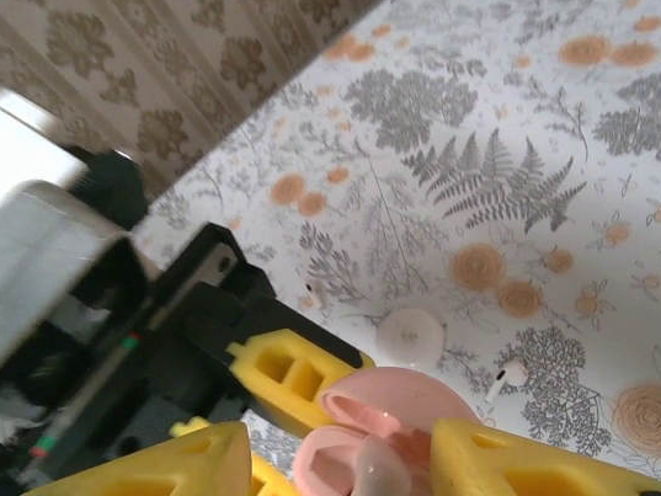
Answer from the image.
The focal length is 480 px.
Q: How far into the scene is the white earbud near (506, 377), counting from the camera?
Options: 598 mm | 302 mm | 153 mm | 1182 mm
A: 302 mm
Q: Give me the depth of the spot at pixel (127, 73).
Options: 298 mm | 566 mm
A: 566 mm
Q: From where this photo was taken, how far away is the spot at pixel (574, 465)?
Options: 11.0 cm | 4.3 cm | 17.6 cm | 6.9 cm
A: 6.9 cm
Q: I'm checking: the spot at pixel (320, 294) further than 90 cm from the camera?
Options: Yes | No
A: No
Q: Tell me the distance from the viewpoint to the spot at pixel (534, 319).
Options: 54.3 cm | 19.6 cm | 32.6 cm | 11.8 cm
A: 32.6 cm
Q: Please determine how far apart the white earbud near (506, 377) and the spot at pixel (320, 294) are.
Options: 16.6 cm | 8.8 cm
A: 16.6 cm
